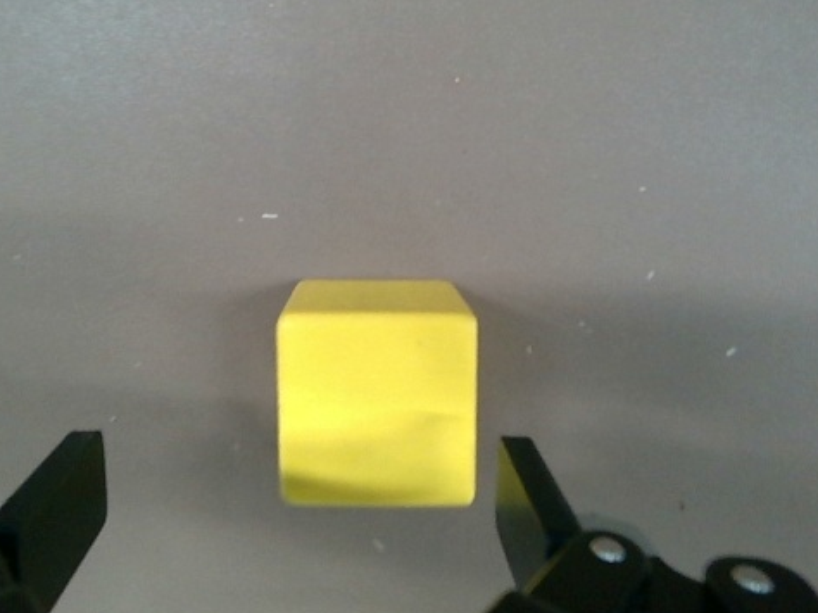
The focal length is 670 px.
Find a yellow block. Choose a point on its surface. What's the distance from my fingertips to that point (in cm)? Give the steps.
Where the fingertips would meet: at (307, 453), depth ≈ 16.4 cm
Yellow block: at (375, 354), depth ≈ 16.3 cm
Ahead = object depth - fingertip depth = 16.3 - 16.4 = -0.1 cm
Right of the fingertips ≈ 1.7 cm
Down from the fingertips ≈ -2.4 cm
Total distance = sqrt(ahead^2 + right^2 + down^2) = sqrt((-0.1)^2 + 1.7^2 + (-2.4)^2) = 2.9 cm
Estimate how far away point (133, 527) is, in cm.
22.5
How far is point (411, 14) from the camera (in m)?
0.207
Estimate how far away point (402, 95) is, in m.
0.209
